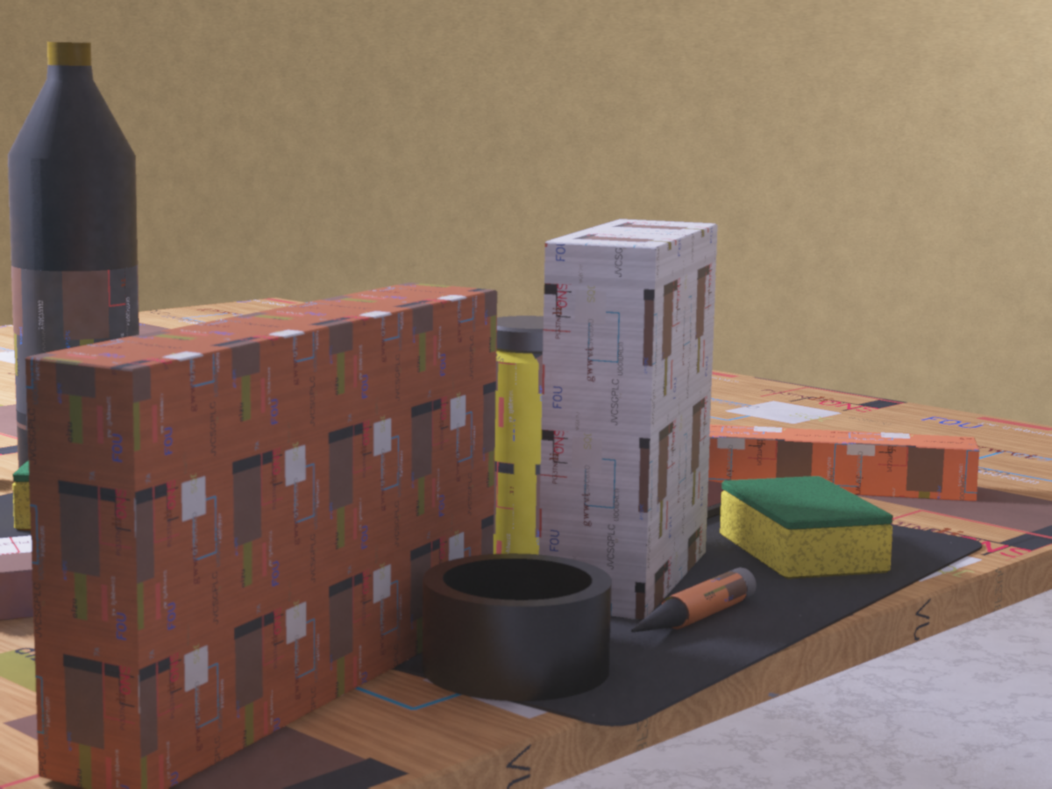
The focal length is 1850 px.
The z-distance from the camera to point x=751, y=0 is 15.4 feet.
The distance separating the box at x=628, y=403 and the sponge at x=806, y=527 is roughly 0.6 feet.
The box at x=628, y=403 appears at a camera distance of 3.3 feet.
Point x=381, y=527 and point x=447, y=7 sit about 14.6 feet from each other.
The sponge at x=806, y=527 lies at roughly 3.7 feet from the camera.
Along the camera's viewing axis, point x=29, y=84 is 20.3 feet out.
